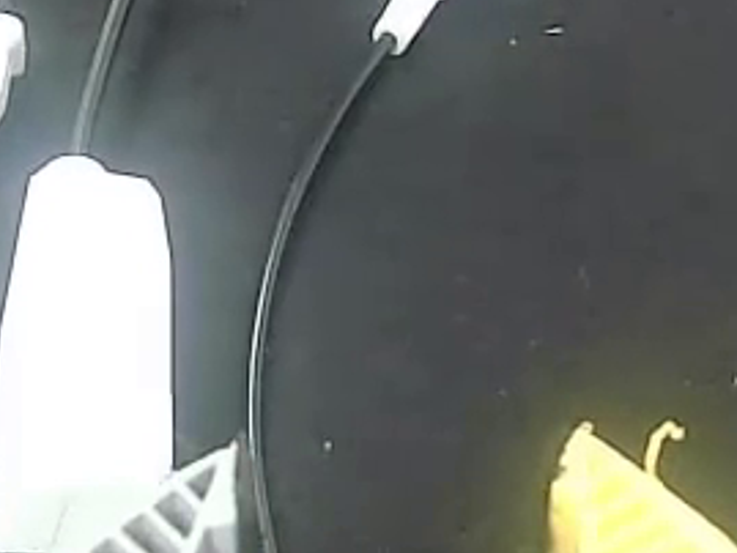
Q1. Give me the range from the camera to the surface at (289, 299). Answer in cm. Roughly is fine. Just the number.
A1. 21

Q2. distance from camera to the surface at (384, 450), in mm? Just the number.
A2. 202

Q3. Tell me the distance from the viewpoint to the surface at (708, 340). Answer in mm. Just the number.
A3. 232

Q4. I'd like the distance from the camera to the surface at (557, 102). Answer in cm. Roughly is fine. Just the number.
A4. 25

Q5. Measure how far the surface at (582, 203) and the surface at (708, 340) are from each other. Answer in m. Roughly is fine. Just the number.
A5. 0.03

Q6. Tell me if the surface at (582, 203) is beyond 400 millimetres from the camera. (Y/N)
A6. N.

